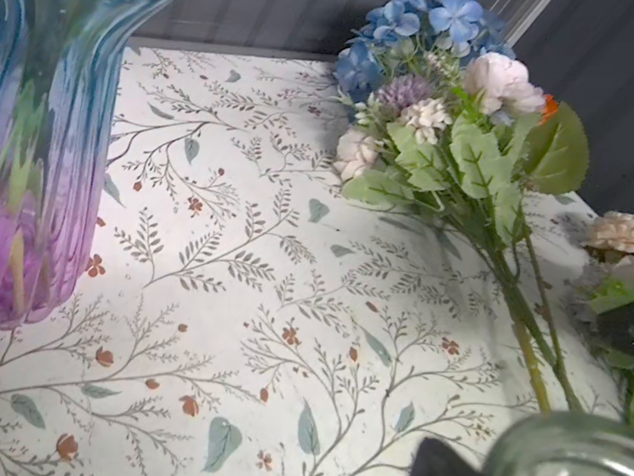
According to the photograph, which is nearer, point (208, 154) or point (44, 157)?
point (44, 157)

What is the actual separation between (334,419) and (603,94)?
591mm

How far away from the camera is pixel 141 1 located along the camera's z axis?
0.191 metres

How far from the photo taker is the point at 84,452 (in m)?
0.294

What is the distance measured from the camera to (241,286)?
421 mm

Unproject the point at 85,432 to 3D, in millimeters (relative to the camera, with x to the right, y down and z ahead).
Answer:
(-121, 98, 298)

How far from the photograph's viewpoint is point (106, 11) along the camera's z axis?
188mm

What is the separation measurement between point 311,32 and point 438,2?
0.497ft

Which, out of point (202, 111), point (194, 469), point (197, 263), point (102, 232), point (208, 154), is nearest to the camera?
point (194, 469)

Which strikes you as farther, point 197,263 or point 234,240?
point 234,240

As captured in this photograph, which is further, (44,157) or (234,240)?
(234,240)

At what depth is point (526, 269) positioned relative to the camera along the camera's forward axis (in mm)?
626

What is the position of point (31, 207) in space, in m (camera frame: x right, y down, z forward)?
(-0.132, -0.011, 0.246)

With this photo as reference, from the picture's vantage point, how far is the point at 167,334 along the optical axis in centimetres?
36.3

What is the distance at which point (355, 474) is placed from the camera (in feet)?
1.258

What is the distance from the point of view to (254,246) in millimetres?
452

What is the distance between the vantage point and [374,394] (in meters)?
0.430

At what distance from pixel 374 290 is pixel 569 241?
290 millimetres

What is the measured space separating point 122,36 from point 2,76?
0.055 metres

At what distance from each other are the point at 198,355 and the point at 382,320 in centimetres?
16.2

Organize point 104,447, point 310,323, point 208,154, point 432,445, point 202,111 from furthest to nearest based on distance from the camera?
point 202,111, point 208,154, point 310,323, point 104,447, point 432,445

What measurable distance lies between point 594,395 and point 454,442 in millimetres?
164

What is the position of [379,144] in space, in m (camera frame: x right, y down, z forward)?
(0.049, -0.078, 0.543)
